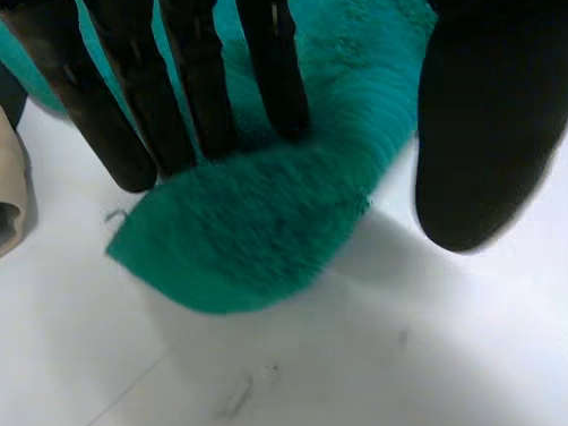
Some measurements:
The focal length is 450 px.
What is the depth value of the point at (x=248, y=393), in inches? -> 6.3 inches.
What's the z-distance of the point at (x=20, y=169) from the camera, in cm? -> 23.1 centimetres.
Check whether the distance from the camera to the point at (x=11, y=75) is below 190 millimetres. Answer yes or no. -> No.
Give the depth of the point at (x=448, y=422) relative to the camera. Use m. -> 0.144 metres.
